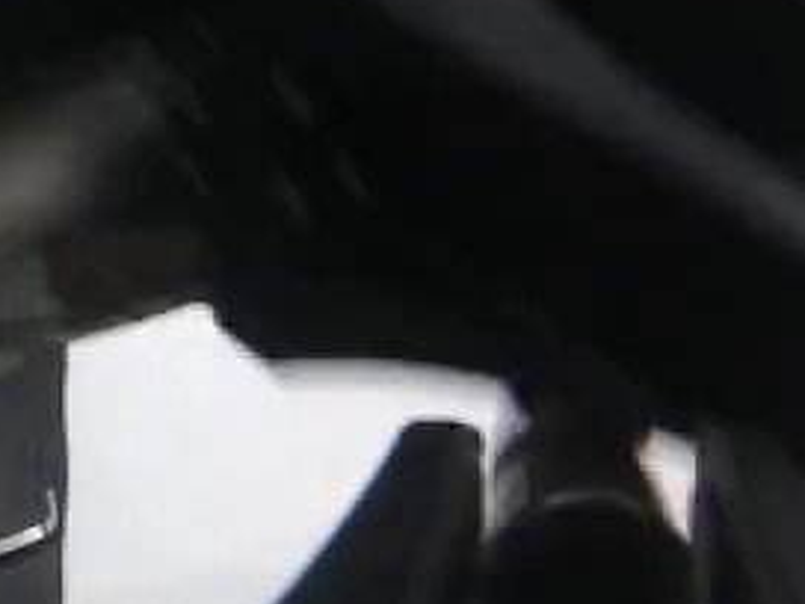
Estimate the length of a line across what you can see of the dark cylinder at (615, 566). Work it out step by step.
Real span ≈ 1.6 cm
Edges: (483, 566), (694, 566)
Span in the image = 694 − 483 = 211 px
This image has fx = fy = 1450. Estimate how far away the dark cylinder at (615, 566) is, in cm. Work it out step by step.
Distance from the camera = focal length × real span ÷ span in the image = 1450 × 1.6 ÷ 211 = 11.0 cm
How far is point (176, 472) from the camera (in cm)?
61.5
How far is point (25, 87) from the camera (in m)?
0.151
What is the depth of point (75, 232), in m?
0.160
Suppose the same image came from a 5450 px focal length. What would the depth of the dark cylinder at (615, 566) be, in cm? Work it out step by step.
Distance from the camera = focal length × real span ÷ span in the image = 5450 × 1.6 ÷ 211 = 41.3 cm
